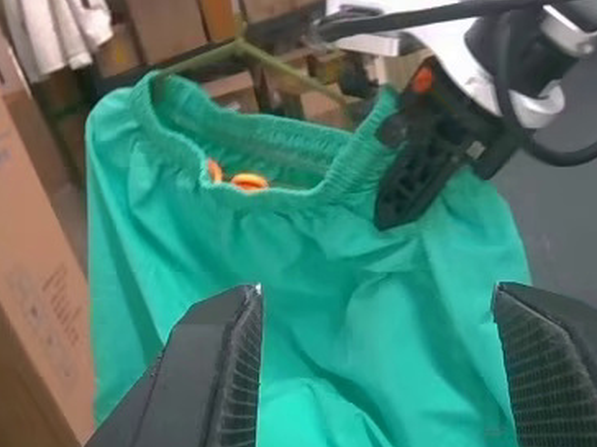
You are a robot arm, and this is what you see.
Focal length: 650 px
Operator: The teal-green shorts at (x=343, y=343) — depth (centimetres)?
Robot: ~38.1 cm
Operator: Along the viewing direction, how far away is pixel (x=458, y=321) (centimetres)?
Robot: ~33.2 cm
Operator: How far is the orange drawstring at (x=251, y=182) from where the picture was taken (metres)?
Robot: ~0.378 m
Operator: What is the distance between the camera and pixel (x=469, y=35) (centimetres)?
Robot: ~27.9 cm
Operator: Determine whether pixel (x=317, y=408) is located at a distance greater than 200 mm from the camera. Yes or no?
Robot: yes
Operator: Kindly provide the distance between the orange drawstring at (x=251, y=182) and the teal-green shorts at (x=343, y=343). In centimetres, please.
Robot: ~10.9 cm
